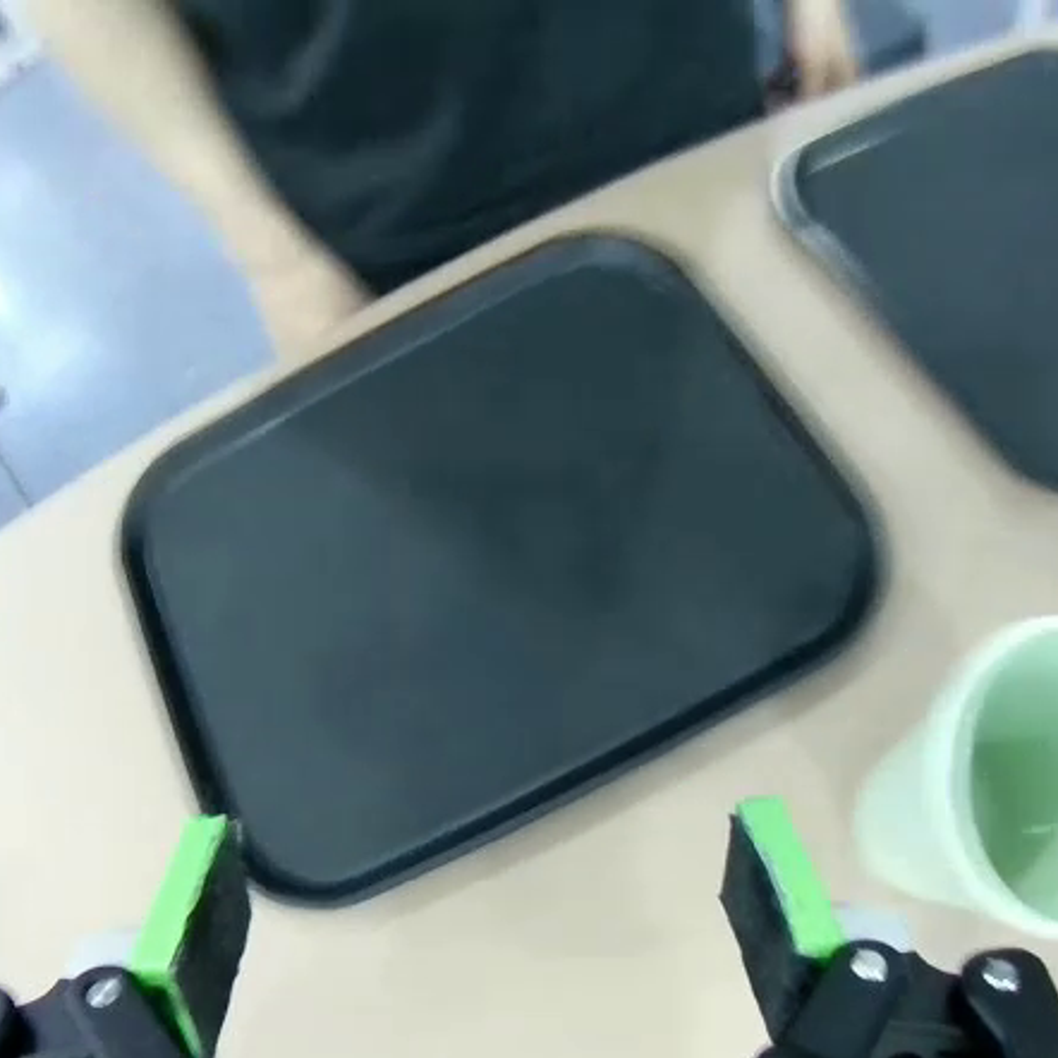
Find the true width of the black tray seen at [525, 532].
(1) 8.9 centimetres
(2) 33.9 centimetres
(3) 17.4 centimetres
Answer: 2
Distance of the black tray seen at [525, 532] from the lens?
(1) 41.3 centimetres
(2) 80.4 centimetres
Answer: 1
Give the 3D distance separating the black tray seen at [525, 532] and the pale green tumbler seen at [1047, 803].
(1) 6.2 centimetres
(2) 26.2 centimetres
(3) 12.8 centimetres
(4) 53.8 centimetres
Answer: 2
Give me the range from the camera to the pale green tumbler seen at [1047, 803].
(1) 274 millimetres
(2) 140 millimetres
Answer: 1
